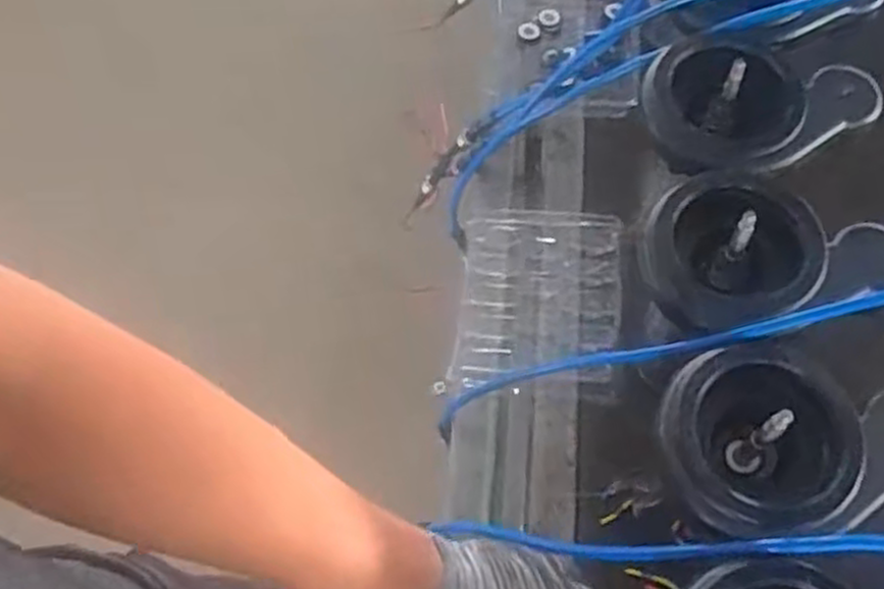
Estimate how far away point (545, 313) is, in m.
0.674
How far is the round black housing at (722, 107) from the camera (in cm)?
58.9
